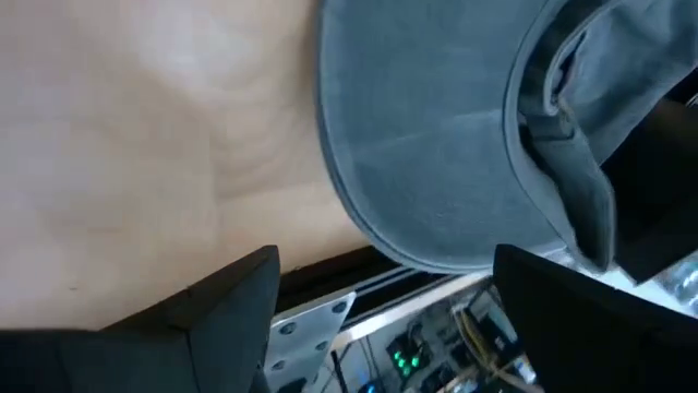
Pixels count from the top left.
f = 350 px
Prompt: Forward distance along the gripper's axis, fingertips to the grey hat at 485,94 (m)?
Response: approx. 0.049 metres

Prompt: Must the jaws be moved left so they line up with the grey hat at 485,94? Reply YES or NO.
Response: NO

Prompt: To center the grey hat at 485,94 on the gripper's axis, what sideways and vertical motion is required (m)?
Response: right 0.043 metres, up 0.046 metres

